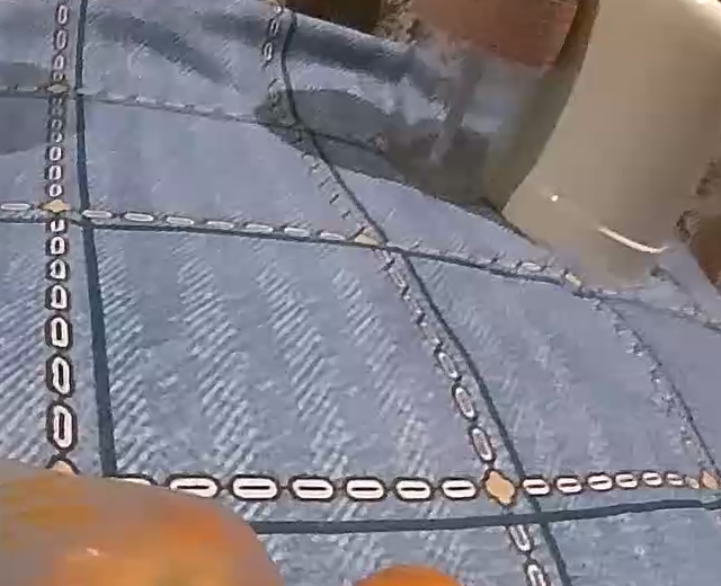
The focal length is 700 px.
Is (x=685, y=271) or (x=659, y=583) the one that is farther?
(x=685, y=271)

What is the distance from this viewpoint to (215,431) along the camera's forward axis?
17.8cm

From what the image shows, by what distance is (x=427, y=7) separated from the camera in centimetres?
34.6

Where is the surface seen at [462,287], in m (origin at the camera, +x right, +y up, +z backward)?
(0.044, 0.003, -0.295)

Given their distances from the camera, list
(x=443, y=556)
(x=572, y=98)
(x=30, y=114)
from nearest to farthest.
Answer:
(x=443, y=556)
(x=30, y=114)
(x=572, y=98)

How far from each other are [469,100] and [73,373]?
30.0 cm

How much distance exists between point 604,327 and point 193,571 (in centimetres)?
27.3

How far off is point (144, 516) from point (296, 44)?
0.383 m

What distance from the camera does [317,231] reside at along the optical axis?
29.1cm

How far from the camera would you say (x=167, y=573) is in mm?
90

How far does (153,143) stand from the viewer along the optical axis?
31.4 centimetres

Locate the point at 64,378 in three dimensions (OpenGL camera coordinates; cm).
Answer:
(-7.8, -2.2, -17.2)

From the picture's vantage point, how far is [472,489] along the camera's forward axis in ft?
0.655

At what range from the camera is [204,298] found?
8.74 inches

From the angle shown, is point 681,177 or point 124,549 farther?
point 681,177

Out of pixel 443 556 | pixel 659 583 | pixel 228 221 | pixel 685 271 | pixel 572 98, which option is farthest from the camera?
pixel 685 271

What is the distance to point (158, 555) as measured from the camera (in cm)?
9.2

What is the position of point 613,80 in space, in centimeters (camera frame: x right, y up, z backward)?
(14.5, 12.0, -35.4)

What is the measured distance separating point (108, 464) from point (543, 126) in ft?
1.043

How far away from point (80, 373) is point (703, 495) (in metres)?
0.240

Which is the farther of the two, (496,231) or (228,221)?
(496,231)

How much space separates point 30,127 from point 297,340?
0.177m

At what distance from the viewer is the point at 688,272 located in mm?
488
